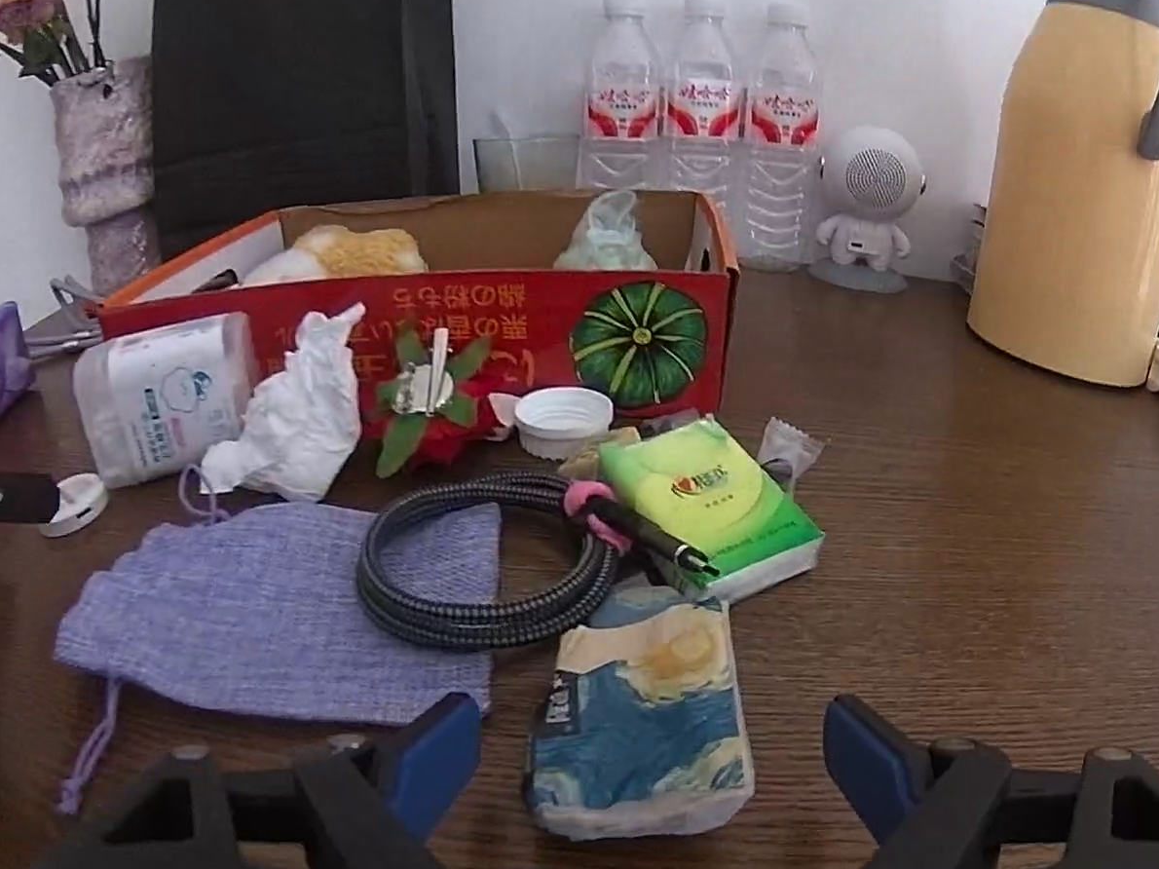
- depth at the blue-and-yellow tissue pack at (640, 735): 15.6 centimeters
- true width of the blue-and-yellow tissue pack at (640, 735): 4.6 centimeters
- range to the red box at (499, 340): 30.1 centimeters
